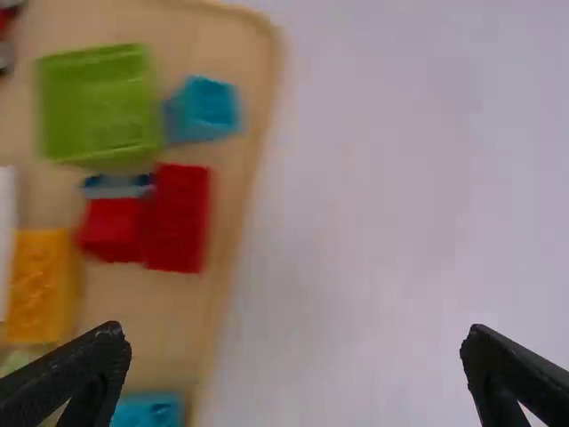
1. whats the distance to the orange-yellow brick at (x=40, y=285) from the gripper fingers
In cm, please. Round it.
My estimate: 19 cm.
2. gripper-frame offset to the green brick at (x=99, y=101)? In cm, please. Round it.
The fingertips need to go 12 cm left, 4 cm up and 16 cm forward.
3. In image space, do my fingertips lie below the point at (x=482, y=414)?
No.
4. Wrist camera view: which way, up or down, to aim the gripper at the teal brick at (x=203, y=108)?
Shift up.
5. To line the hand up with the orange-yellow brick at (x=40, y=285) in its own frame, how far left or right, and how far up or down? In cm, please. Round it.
The in-plane displacement from the gripper axis to the orange-yellow brick at (x=40, y=285) amounts to 15 cm left and 5 cm down.
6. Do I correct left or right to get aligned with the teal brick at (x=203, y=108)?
I'm going with left.
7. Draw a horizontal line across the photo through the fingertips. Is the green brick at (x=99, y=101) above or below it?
In the photo, the green brick at (x=99, y=101) is above the fingertips.
